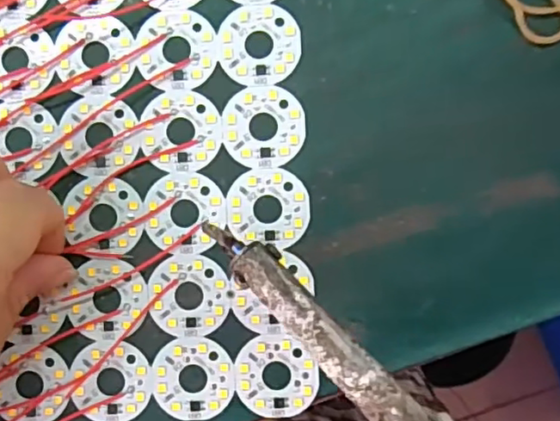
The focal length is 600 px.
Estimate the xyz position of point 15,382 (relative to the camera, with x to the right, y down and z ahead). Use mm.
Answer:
(-98, 65, 206)

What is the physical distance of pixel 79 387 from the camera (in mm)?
210

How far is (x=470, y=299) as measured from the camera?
0.24 meters

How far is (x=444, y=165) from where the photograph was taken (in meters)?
0.24

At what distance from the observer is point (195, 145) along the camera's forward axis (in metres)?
0.22

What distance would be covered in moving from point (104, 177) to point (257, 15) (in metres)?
0.08

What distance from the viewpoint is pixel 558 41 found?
0.25 metres

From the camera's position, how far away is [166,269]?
0.717ft

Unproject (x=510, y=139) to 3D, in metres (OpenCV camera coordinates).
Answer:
(0.081, -0.026, 0.245)

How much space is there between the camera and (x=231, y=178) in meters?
0.23

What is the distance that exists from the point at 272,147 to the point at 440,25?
0.08 meters

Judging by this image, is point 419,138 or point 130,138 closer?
point 130,138

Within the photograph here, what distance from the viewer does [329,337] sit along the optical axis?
174mm

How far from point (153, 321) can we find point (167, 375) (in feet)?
0.07

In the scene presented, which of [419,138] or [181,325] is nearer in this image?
[181,325]

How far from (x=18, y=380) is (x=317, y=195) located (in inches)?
5.21

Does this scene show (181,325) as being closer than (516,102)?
Yes

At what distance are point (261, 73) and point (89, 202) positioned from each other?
3.18 inches

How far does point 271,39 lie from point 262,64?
0.01 metres

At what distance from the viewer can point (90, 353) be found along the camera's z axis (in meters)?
0.21

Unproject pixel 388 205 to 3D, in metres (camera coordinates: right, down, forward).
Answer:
(0.038, -0.001, 0.236)
